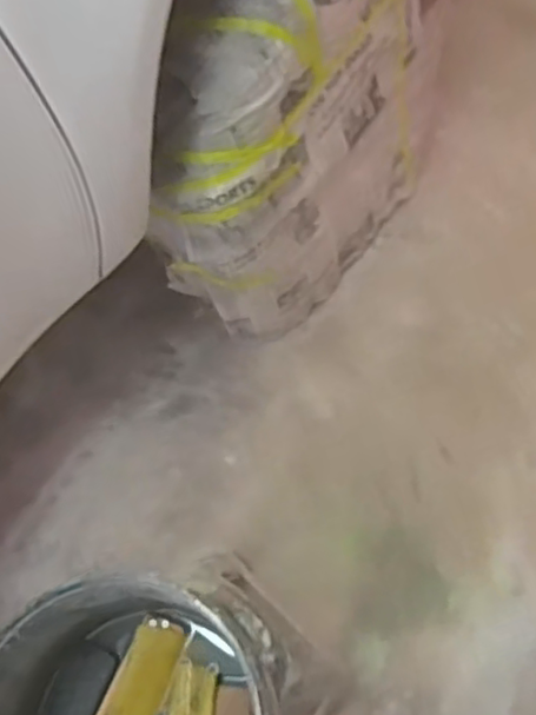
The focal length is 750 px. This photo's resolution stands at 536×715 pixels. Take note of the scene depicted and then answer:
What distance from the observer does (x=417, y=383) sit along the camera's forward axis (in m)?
1.699

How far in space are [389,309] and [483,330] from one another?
227 millimetres

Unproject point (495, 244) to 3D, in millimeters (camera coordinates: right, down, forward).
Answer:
(569, -282, 1847)

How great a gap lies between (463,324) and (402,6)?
0.709m

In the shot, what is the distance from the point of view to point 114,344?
1.709m

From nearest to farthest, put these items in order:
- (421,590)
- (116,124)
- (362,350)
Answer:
1. (116,124)
2. (421,590)
3. (362,350)

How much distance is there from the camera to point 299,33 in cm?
115.5

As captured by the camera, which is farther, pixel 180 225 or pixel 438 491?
pixel 438 491

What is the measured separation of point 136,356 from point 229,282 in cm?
38.1

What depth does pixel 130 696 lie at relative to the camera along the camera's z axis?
2.868 feet

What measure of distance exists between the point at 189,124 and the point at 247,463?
29.50 inches

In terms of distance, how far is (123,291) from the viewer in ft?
5.504

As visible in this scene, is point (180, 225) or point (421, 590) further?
point (421, 590)

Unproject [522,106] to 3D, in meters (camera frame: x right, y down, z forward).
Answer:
(0.665, -0.654, 1.929)

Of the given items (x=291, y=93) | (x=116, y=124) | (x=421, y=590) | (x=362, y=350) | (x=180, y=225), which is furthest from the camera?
(x=362, y=350)

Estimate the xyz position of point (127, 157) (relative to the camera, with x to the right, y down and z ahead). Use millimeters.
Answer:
(-184, -266, 1025)

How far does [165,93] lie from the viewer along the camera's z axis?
117.6cm

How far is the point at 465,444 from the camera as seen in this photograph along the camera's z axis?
1624 mm

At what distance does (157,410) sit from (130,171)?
30.90 inches

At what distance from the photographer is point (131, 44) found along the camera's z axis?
921mm

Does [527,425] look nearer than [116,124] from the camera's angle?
No

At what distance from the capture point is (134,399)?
1.746 metres

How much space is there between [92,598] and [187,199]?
2.258 feet
